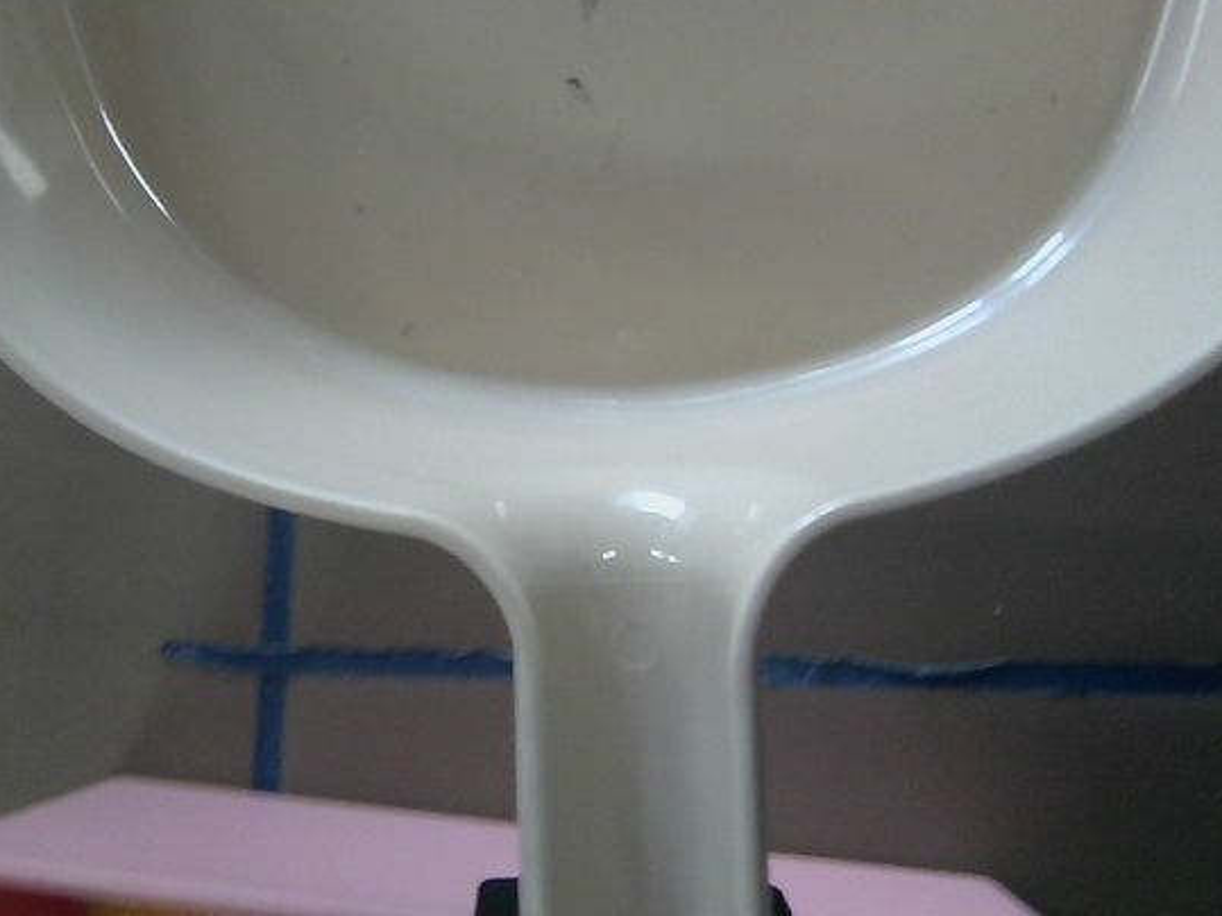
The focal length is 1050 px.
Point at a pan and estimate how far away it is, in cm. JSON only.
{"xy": [606, 75], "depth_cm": 18.4}
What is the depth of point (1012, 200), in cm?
18.1
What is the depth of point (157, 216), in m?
0.19
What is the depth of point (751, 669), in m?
0.13
